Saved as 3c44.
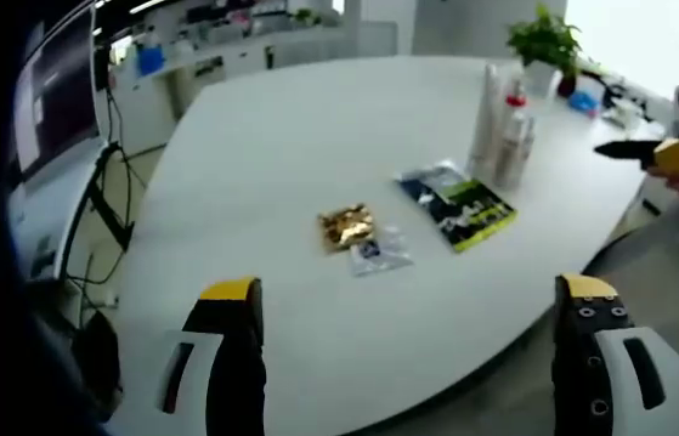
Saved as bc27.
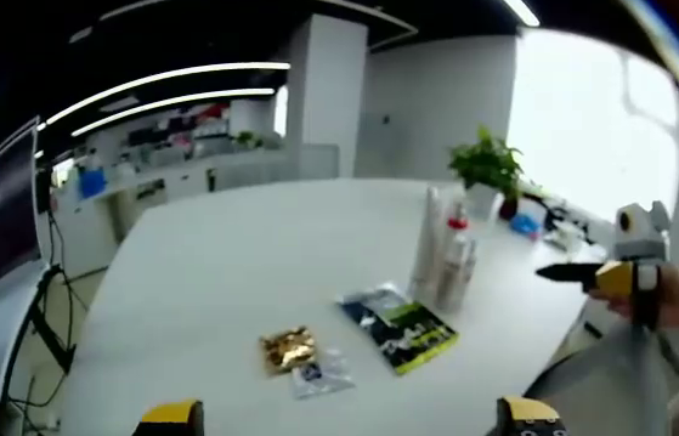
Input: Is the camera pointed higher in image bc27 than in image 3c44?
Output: yes
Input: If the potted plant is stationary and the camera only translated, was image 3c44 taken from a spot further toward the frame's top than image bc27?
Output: no
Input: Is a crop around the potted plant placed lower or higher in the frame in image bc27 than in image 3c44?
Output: lower
